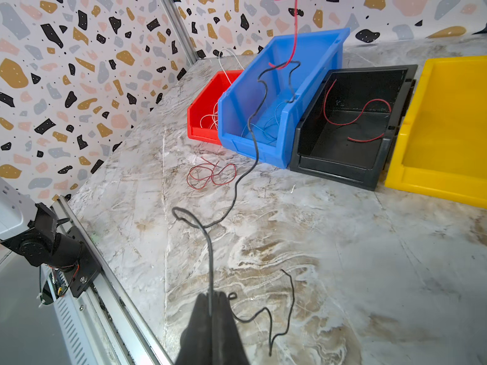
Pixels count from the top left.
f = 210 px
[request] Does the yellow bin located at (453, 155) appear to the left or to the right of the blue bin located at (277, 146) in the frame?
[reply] Right.
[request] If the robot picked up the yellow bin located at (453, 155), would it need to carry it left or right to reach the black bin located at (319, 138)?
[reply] Left.
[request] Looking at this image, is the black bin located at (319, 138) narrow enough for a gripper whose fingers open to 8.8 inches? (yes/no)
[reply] Yes.
